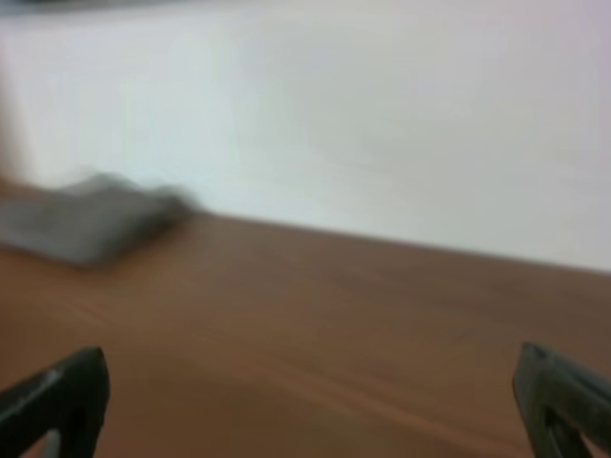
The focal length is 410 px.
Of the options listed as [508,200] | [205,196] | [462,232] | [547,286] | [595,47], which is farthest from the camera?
[205,196]

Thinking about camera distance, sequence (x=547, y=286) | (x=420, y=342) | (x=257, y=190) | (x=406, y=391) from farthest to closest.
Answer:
(x=257, y=190) > (x=547, y=286) > (x=420, y=342) > (x=406, y=391)

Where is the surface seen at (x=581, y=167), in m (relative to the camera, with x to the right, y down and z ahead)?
(0.332, -0.074, 0.491)

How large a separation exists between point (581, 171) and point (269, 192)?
17.23 inches

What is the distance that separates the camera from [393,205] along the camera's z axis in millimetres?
606

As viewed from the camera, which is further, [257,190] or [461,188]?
[257,190]

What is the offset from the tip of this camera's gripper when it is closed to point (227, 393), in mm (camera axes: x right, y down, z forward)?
(-66, 103, 250)

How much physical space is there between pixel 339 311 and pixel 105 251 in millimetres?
344

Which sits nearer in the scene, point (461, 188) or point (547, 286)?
point (547, 286)

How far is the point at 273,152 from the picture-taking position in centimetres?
65.1

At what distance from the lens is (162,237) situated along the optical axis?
2.029ft

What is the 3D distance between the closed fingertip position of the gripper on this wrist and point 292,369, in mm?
291

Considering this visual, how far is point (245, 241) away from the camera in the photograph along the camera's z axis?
60.6 cm

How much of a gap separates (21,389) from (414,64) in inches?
21.22

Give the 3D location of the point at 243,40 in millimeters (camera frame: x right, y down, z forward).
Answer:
(-89, -274, 596)

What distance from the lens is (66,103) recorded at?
2.601ft

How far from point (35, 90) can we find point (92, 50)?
0.19 metres

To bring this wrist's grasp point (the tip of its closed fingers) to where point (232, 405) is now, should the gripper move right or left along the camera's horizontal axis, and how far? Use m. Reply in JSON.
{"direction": "left", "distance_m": 0.060}

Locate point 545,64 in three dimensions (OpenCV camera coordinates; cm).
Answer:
(27.4, -18.8, 46.4)

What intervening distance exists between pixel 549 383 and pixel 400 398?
11.18 inches

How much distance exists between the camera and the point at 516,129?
19.78 inches

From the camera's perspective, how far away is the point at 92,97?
761 mm

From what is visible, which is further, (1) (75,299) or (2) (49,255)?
(2) (49,255)

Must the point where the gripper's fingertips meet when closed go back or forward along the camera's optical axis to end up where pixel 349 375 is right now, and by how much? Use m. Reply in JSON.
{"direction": "forward", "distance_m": 0.270}

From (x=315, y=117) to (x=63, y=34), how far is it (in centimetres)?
49.9

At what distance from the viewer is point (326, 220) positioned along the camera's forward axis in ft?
2.17

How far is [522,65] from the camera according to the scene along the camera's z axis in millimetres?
473
